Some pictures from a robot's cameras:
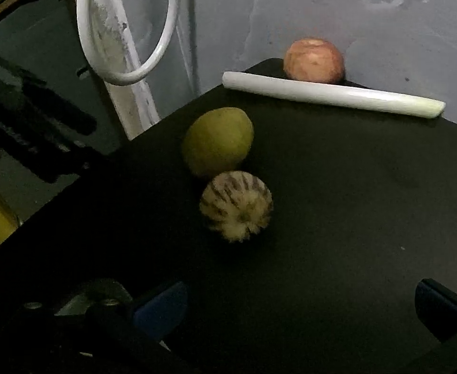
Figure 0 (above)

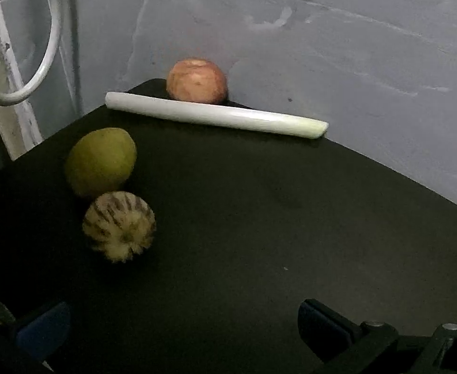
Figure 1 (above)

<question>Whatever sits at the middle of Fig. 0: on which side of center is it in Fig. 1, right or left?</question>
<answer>left</answer>
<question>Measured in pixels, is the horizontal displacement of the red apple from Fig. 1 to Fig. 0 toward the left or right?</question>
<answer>right</answer>
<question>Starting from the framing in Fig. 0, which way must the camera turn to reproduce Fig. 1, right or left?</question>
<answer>right</answer>
